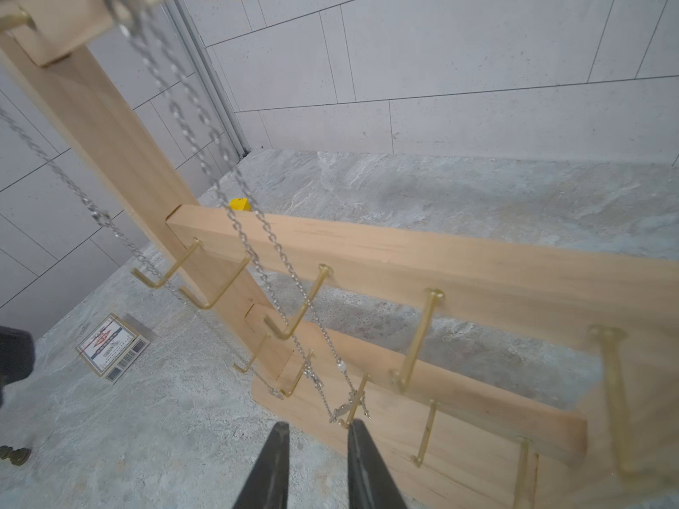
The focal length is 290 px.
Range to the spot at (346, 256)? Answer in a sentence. The distance between the lens and the spot at (346, 256) is 9.9 centimeters.
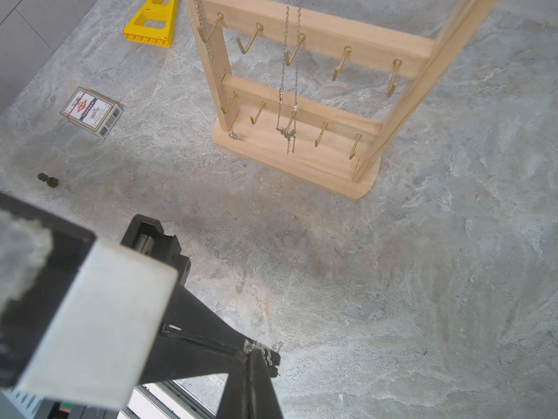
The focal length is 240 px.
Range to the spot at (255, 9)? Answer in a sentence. The distance between the lens and the spot at (255, 9) is 21.8 centimeters.
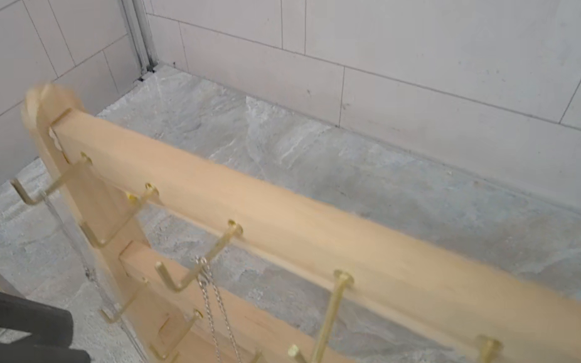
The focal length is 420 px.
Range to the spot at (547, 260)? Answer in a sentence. The distance between the lens and the spot at (547, 260) is 46.0 centimeters.
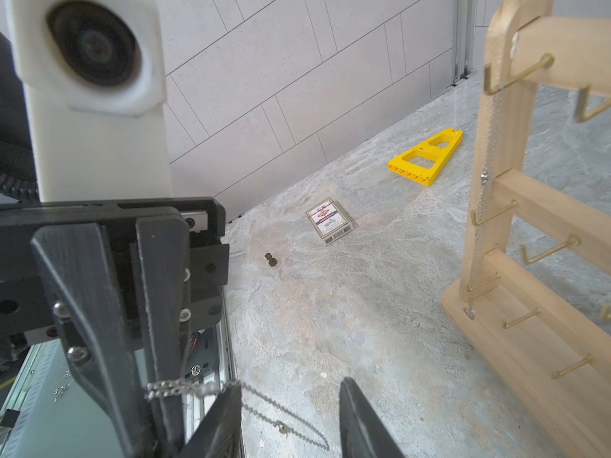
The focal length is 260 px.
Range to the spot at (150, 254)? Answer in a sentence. The distance between the lens and the spot at (150, 254) is 9.6 centimeters.
